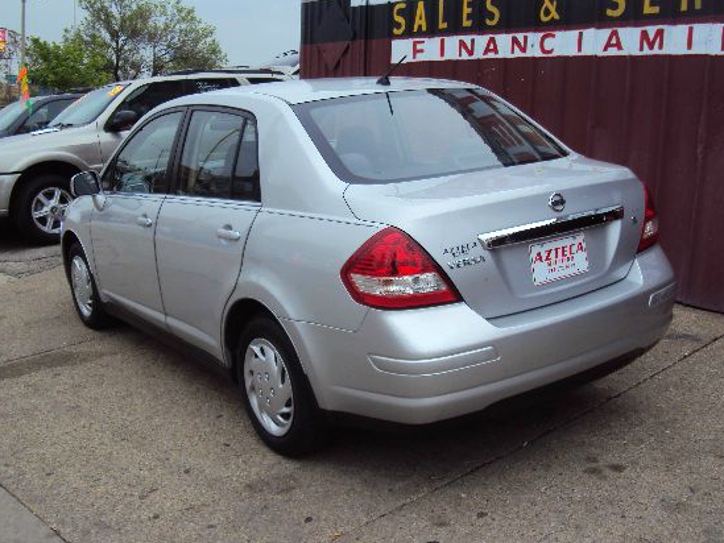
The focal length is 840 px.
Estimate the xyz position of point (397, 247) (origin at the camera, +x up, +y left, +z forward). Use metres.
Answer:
(0.09, -0.13, 3.08)

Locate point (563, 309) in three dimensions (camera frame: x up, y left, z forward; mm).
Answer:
(-150, -807, 3327)

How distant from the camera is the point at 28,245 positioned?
964cm

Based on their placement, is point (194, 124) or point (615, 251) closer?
point (615, 251)

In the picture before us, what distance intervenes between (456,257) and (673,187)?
3.22m

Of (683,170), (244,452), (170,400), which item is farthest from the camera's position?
(683,170)

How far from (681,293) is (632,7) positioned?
202cm

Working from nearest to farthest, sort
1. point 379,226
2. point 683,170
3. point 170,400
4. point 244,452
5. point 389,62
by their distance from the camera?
point 379,226 → point 244,452 → point 170,400 → point 683,170 → point 389,62

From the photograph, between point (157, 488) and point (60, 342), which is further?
point (60, 342)

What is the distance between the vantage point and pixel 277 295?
3491mm

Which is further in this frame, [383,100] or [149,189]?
[149,189]

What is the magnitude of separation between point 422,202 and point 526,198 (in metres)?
0.43

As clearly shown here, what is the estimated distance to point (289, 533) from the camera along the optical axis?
3200 millimetres

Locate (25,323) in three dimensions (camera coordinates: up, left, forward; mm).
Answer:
(-394, 2543, 6364)

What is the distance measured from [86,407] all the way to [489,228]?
102 inches

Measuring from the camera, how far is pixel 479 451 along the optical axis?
377 cm

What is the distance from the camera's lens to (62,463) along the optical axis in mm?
3887

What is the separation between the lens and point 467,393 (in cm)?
311

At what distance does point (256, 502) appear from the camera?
11.3 feet

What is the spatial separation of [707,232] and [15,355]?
15.4 feet

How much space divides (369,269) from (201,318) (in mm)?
1376

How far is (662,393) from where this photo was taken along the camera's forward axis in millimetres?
4338

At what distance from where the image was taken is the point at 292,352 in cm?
351
